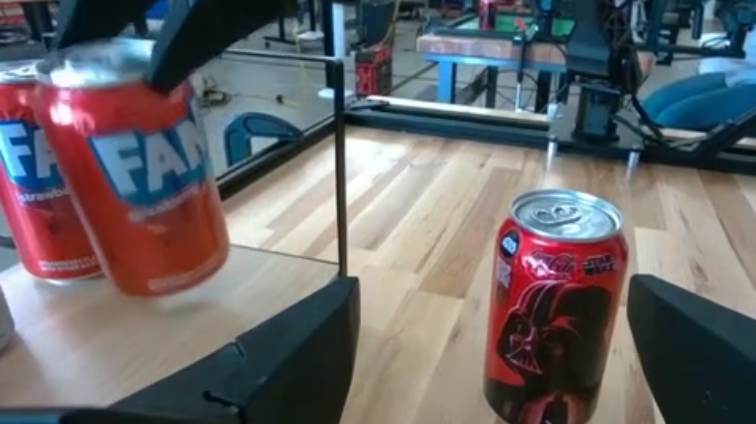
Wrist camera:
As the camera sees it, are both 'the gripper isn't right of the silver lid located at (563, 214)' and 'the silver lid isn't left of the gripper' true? yes
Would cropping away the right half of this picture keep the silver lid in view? no
